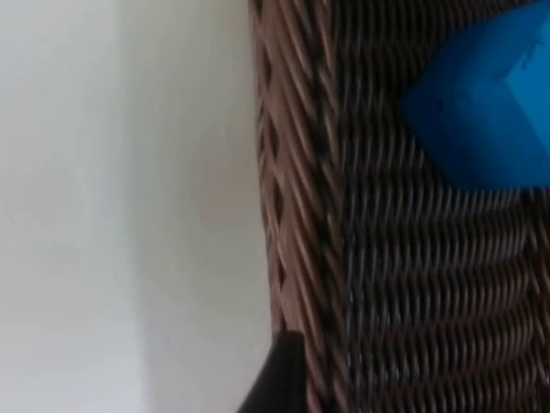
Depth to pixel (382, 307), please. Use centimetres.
about 23 centimetres
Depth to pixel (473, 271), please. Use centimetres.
about 25 centimetres
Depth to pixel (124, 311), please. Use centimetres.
about 20 centimetres
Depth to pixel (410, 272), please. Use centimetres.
about 24 centimetres
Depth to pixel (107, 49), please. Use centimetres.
about 20 centimetres
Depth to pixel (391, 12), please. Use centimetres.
about 23 centimetres
